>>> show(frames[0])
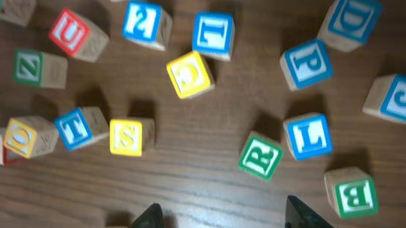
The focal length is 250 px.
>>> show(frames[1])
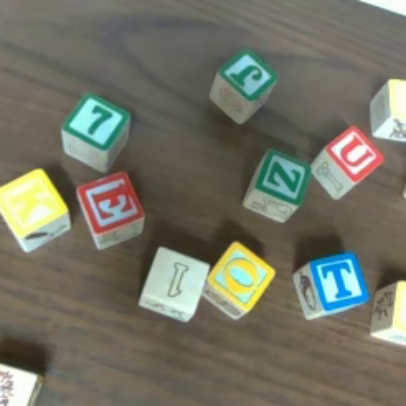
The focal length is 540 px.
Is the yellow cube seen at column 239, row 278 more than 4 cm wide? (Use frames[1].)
No.

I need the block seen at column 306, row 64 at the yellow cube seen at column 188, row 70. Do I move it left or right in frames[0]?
Left.

